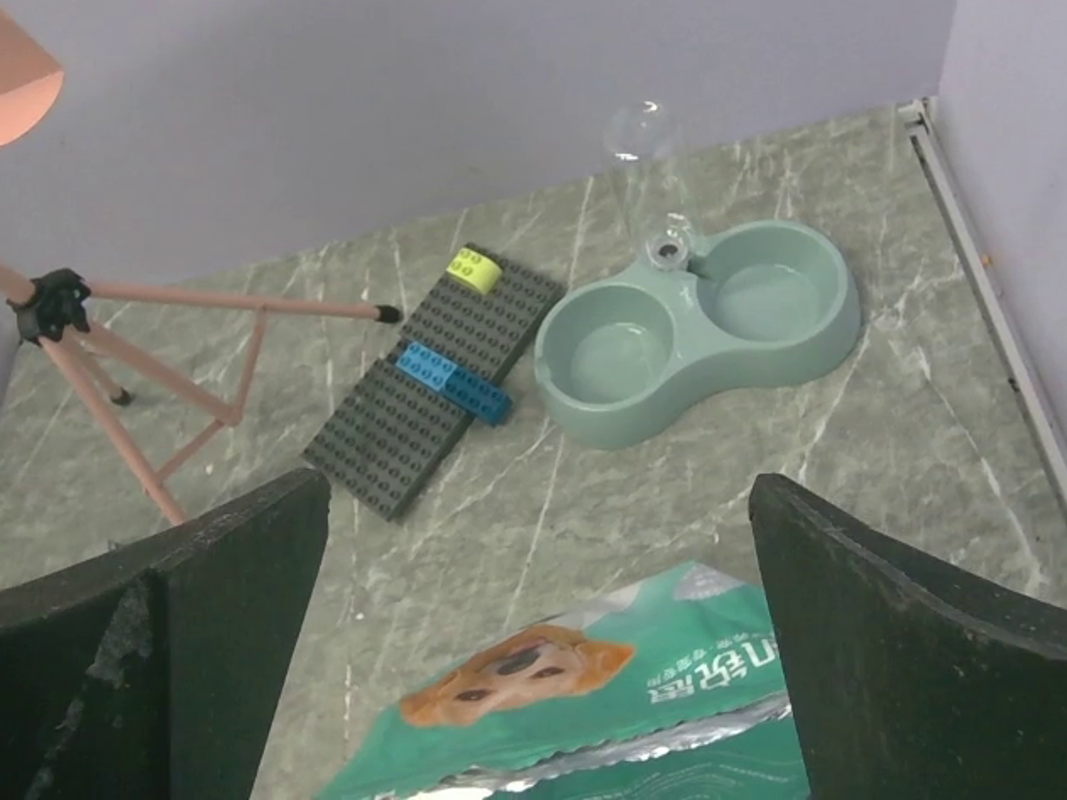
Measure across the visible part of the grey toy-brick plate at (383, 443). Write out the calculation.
Real size: about 28.3 cm
Edge pixels: (348, 490), (516, 265)
Size in pixels = sqrt((516 - 348)^2 + (490 - 265)^2) = 281 px
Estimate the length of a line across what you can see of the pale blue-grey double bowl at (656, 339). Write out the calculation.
Real size: about 28.9 cm
Edge pixels: (538, 386), (850, 273)
Size in pixels = sqrt((850 - 538)^2 + (386 - 273)^2) = 332 px
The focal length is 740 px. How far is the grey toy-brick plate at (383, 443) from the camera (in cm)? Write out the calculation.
Distance = focal length * real size / size in pixels = 740 * 28.3 / 281 = 74.5 cm
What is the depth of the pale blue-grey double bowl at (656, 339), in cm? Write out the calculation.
Distance = focal length * real size / size in pixels = 740 * 28.9 / 332 = 64.4 cm
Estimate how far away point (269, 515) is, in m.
0.121
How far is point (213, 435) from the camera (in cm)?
80.5
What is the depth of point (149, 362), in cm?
65.7
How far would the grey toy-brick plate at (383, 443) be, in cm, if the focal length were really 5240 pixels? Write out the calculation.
Distance = focal length * real size / size in pixels = 5240 * 28.3 / 281 = 527.7 cm
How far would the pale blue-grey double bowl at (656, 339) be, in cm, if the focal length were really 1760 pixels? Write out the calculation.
Distance = focal length * real size / size in pixels = 1760 * 28.9 / 332 = 153.2 cm
